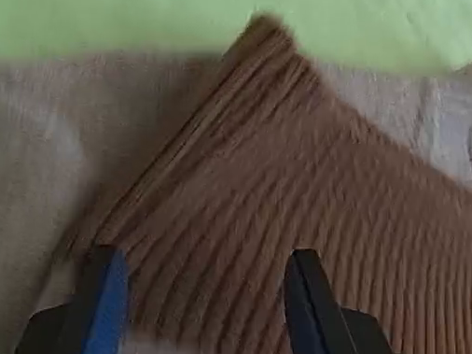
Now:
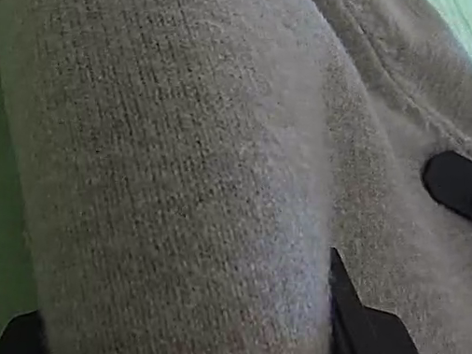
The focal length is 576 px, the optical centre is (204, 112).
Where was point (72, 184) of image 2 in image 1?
moved
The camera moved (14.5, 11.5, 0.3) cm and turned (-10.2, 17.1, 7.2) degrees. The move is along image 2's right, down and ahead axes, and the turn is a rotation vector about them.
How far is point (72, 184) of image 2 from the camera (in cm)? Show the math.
Same point in image 1: it moved, so can't triangulate
Depth ~ 9.0 cm
